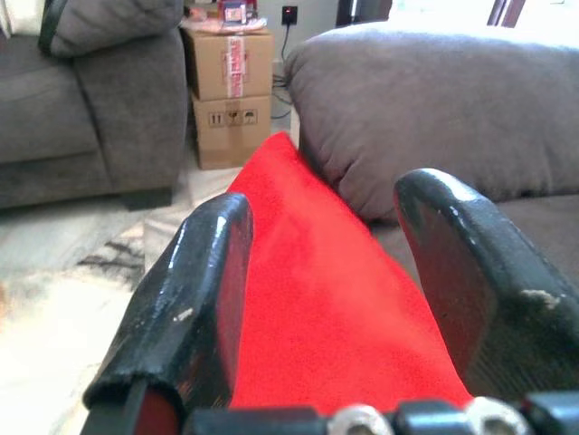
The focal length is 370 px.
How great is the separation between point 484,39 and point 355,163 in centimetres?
23.3

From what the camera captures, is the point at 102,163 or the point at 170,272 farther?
the point at 102,163

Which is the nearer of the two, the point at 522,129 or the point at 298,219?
the point at 298,219

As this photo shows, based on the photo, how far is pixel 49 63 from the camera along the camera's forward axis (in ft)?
2.500

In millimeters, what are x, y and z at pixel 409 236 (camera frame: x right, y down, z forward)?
(32, 5, 97)

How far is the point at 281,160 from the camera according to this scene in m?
0.417

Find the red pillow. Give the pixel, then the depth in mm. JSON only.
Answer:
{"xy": [339, 300], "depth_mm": 263}

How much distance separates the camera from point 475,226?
0.067 m

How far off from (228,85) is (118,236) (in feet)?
1.707

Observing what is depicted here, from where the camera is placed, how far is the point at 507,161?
37.9cm

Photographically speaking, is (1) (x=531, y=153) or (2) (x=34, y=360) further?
(2) (x=34, y=360)

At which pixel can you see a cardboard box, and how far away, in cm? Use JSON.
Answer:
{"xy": [231, 91], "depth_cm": 107.1}

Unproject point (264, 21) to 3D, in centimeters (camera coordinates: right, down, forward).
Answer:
(-7.2, -56.4, 105.2)

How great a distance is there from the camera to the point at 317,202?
0.351m

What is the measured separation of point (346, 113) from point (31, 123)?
74.9cm

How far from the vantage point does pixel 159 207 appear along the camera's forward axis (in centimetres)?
103.8

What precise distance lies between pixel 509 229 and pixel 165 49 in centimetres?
88.0

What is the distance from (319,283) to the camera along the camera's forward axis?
27.8 cm

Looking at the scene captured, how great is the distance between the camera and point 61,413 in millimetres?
614
